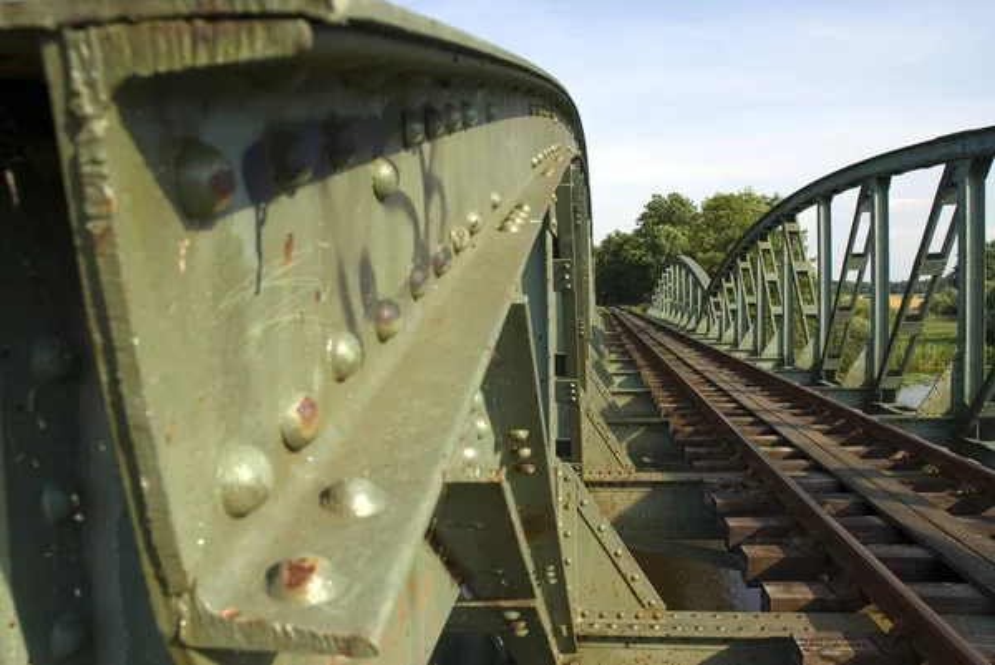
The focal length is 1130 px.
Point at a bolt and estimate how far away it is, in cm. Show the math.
Location: (203, 179)
Edges: (193, 138), (211, 216)
Size in pixels = √((211 − 193)² + (216 − 138)²) = 80 px
Actual size ≈ 3.8 cm
Distance = focal length × actual size / size in pixels = 1130 × 3.8 / 80 = 53.7 cm
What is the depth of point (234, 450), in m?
0.548
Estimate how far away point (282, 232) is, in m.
0.559
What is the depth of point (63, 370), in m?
0.559
